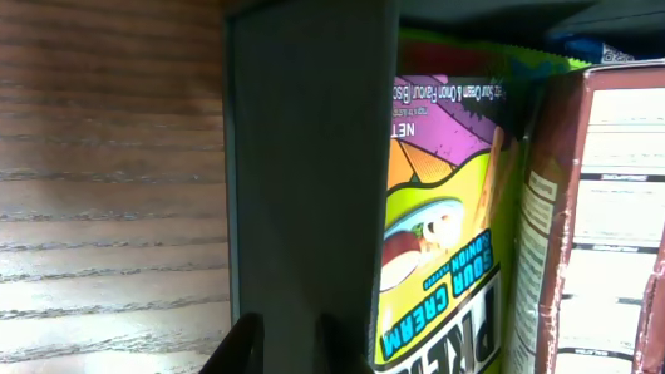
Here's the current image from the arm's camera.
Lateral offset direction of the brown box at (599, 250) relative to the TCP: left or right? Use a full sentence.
For alignment with the brown box at (599, 250), the direction of travel is right.
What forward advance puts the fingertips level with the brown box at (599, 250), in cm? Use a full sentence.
Projected onto the approach axis, the distance from the fingertips to the brown box at (599, 250) comes to 4.7 cm.
